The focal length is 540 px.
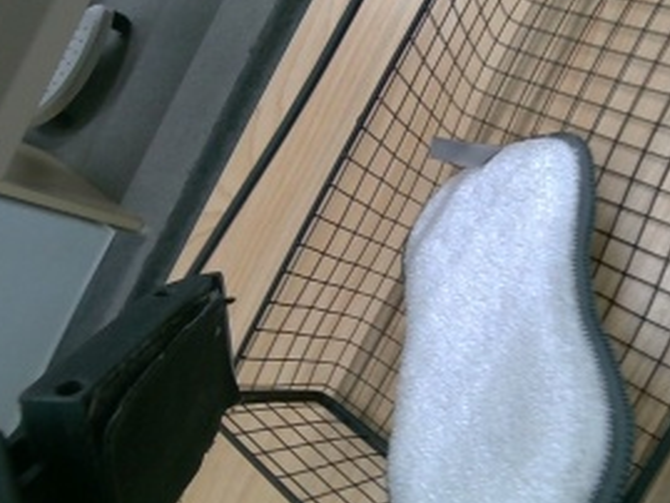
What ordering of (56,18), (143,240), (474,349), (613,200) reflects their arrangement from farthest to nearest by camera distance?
1. (143,240)
2. (56,18)
3. (613,200)
4. (474,349)

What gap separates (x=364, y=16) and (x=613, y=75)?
0.169 m

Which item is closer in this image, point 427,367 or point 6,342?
point 427,367

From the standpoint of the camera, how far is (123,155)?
1429 millimetres

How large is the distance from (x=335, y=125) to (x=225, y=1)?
1135 millimetres

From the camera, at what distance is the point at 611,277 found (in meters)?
0.220

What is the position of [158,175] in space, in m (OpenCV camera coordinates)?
(-0.404, -0.176, 1.332)

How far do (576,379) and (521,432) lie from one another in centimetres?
2.3

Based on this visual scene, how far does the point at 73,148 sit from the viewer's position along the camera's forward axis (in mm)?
1575

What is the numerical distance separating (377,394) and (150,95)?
1.316 m

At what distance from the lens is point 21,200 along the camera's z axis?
1.151m

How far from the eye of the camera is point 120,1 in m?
1.603

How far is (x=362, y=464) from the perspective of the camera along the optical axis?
274 mm

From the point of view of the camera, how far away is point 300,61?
372 mm

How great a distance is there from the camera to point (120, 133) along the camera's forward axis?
4.794ft

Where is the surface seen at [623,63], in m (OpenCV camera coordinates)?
(0.135, -0.088, 0.238)

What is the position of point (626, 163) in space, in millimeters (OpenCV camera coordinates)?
(130, -40, 227)

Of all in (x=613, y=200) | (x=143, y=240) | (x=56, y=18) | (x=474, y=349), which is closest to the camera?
(x=474, y=349)

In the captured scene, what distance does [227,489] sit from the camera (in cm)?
32.8

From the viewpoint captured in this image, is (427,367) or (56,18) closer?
(427,367)

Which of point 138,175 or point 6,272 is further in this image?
point 138,175

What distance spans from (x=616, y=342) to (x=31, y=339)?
1.293 meters

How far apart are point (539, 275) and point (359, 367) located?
0.448ft
